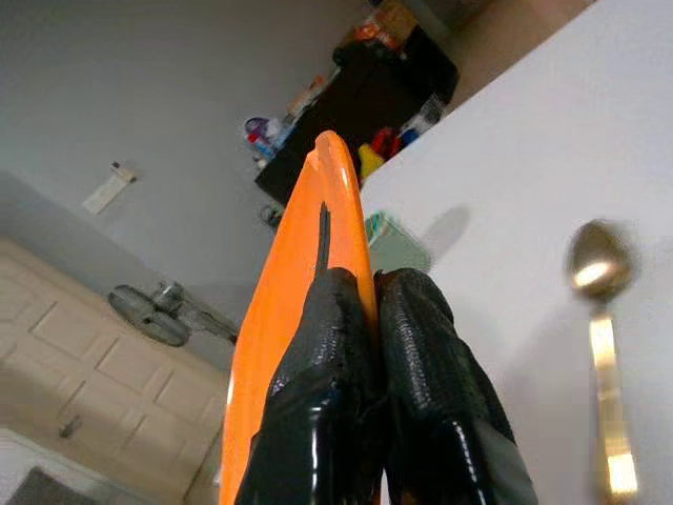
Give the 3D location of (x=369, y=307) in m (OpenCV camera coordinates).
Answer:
(0.007, 0.011, 0.081)

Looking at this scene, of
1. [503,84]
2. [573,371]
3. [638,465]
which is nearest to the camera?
[638,465]

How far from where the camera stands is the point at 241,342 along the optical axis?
0.902 ft

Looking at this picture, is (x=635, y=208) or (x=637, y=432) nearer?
(x=637, y=432)

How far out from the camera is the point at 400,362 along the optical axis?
6.8cm

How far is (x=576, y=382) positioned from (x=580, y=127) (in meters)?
0.279

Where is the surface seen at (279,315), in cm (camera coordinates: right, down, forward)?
(-2.9, 3.4, 22.8)

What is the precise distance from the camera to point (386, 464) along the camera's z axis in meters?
0.069

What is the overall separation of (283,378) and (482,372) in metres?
0.032

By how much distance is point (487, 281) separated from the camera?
15.46 inches

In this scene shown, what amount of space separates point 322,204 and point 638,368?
19.8 cm

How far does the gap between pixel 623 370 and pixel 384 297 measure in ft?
0.740

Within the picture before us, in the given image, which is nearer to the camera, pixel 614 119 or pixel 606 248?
pixel 606 248

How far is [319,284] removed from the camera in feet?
0.286

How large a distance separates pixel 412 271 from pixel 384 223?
411 millimetres

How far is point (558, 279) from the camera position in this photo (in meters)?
0.319

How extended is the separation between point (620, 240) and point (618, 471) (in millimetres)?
148

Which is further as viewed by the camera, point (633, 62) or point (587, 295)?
point (633, 62)

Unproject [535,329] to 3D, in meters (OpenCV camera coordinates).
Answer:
(0.146, 0.057, 0.308)

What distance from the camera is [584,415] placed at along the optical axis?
0.241m

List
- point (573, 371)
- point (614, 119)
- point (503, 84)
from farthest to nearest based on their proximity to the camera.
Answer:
point (503, 84)
point (614, 119)
point (573, 371)

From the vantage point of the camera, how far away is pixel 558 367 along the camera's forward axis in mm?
273

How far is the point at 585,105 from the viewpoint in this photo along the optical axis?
440 millimetres
